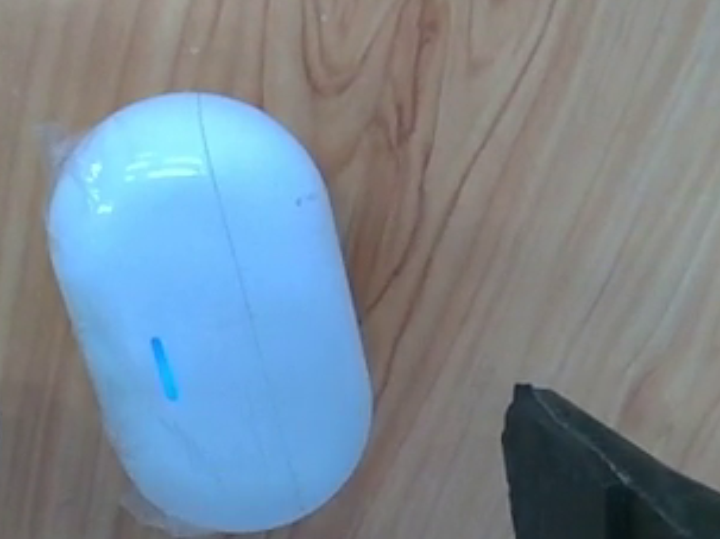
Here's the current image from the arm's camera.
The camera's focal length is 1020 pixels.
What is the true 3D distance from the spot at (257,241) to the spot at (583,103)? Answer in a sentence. The spot at (583,103) lies at a distance from the spot at (257,241) of about 61 millimeters.
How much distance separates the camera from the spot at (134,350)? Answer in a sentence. The image puts the spot at (134,350) at a depth of 137 millimeters.
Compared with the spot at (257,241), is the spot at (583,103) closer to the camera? no
